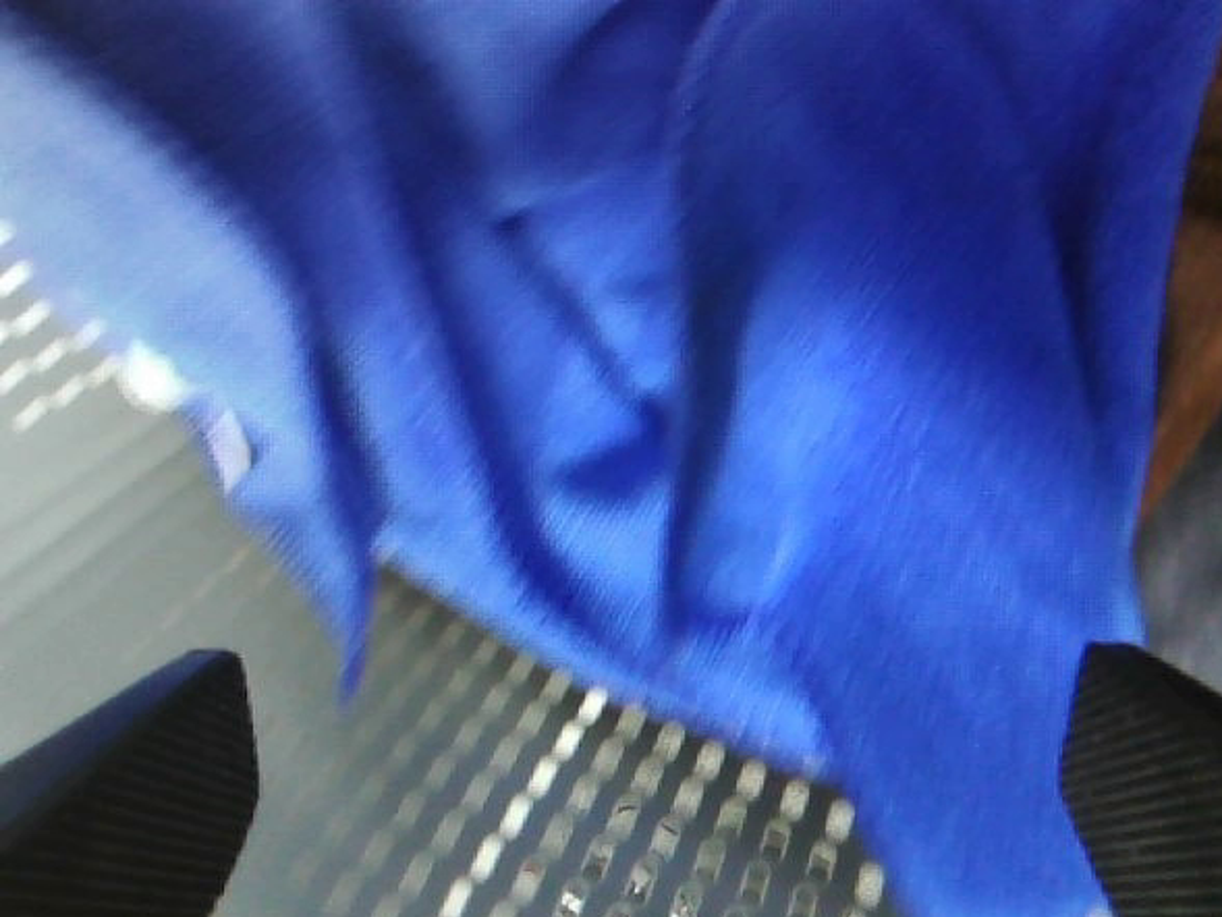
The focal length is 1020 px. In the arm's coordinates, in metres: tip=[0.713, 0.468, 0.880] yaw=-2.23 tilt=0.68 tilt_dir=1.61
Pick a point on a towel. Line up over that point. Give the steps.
Towel: pixel (830, 415)
Spot straight below the gripper: (865, 427)
Offset right in the image: about -0.006 m
Offset up in the image: about -0.001 m
Image right, in the arm's axes = (cos(yaw), sin(yaw)) = (cos(-2.23), sin(-2.23)) = (-0.612, -0.790)
Image up, in the arm's axes = (-sin(yaw), cos(yaw)) = (0.790, -0.612)
Move = offset right * image right + offset up * image up = -0.006 * (-0.612, -0.790) + (-0.001) * (0.790, -0.612) = (0.003, 0.005) m
Target = tip + move = (0.713, 0.468) + (0.003, 0.005) = (0.716, 0.473) m
Length of the move = sqrt(0.003^2 + 0.005^2) = 0.006 m
Lined up already (within 0.02 m)? 0.006 < 0.02, so yes
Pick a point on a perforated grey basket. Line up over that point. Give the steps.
Perforated grey basket: pixel (625, 870)
Spot straight below the gripper: (865, 427)
Offset right in the image: about -0.019 m
Offset up in the image: about -0.110 m
Image right, in the arm's axes = (cos(yaw), sin(yaw)) = (cos(-2.23), sin(-2.23)) = (-0.612, -0.790)
Image up, in the arm's axes = (-sin(yaw), cos(yaw)) = (0.790, -0.612)
Move = offset right * image right + offset up * image up = -0.019 * (-0.612, -0.790) + (-0.110) * (0.790, -0.612) = (-0.075, 0.082) m
Target = tip + move = (0.713, 0.468) + (-0.075, 0.082) = (0.638, 0.550) m
Length of the move = sqrt((-0.075)^2 + 0.082^2) = 0.111 m
Lined up already (within 0.02 m)? 0.111 >= 0.02, so no
